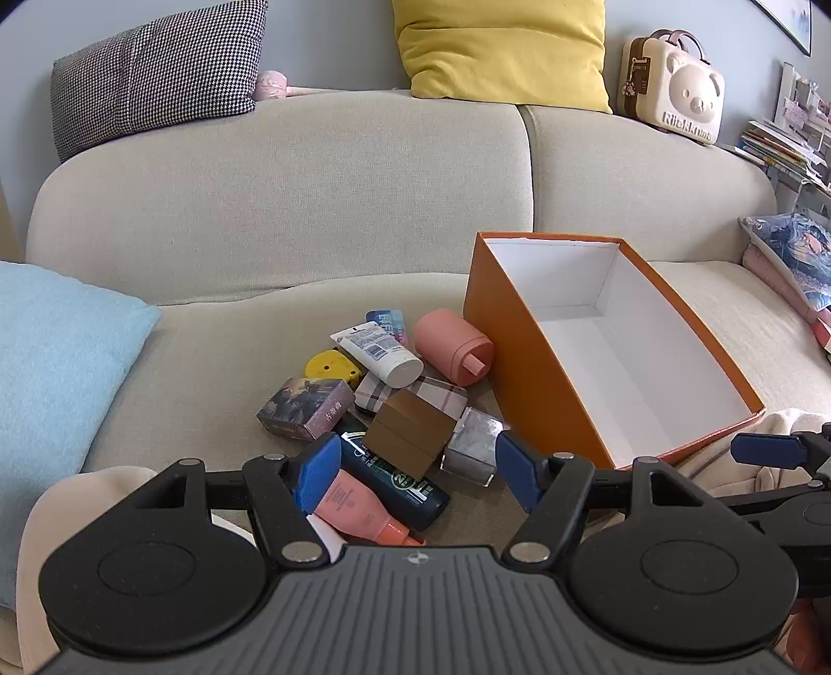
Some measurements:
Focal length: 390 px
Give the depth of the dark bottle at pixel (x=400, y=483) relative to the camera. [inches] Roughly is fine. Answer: 12in, roughly.
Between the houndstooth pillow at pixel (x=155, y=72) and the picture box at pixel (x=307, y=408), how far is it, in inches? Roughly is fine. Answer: Somewhere around 24in.
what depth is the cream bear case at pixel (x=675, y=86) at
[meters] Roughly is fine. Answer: About 0.56m.
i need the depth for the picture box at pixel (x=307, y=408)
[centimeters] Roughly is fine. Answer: 31cm from the camera.
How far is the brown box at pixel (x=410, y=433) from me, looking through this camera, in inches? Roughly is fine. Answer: I'd estimate 12in.
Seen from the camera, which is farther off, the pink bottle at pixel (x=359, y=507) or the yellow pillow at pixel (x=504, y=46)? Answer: The yellow pillow.
